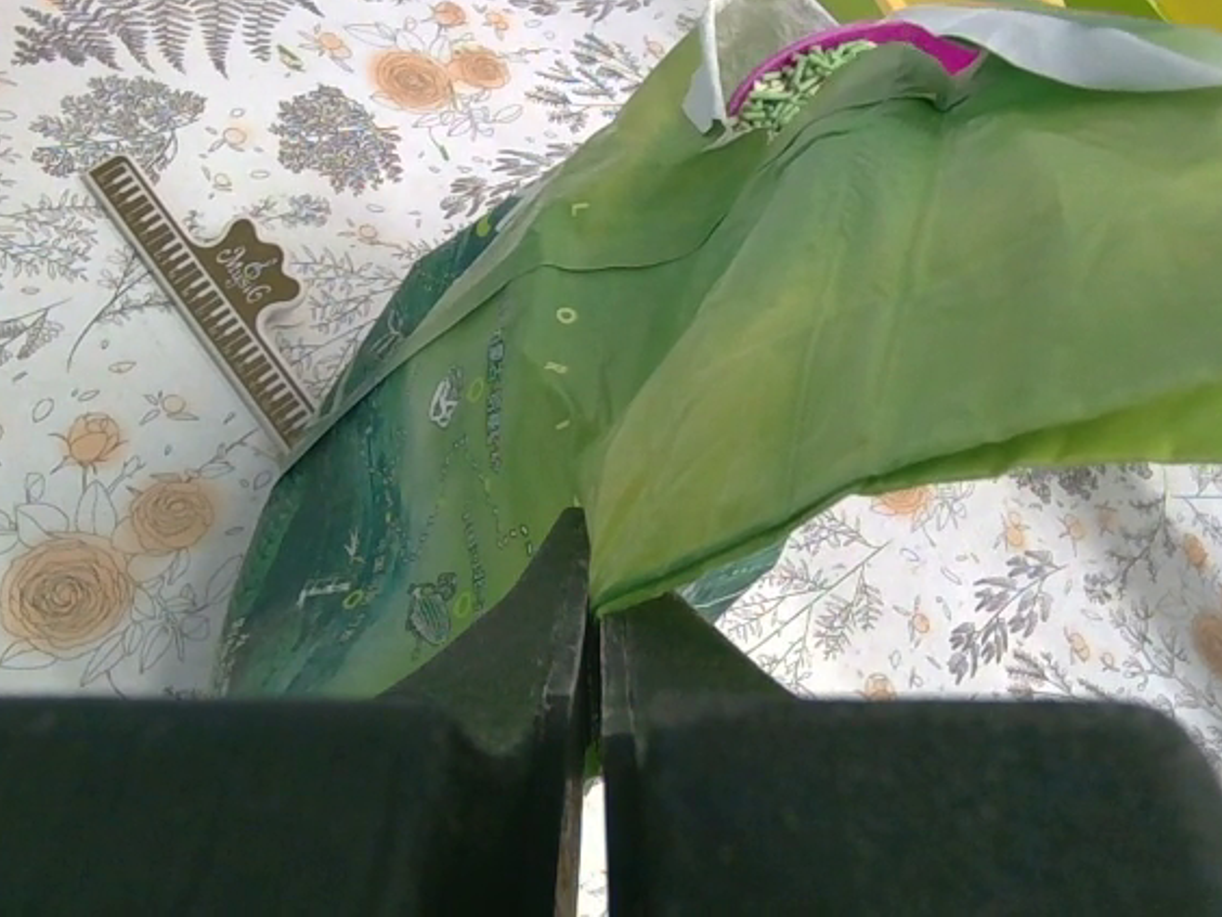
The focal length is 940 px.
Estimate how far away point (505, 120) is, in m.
0.479
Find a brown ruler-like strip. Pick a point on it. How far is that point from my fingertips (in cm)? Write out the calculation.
Where the fingertips would meet: at (599, 524), depth ≈ 14.9 cm
Brown ruler-like strip: at (211, 291), depth ≈ 36.4 cm
Ahead = object depth - fingertip depth = 36.4 - 14.9 = 21.5 cm
Right of the fingertips ≈ -15.6 cm
Down from the fingertips ≈ -6.4 cm
Straight-line distance = √(ahead² + right² + down²) = √(21.5² + (-15.6)² + (-6.4)²) = 27.3 cm
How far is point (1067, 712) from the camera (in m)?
0.033
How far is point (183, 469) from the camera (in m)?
0.338
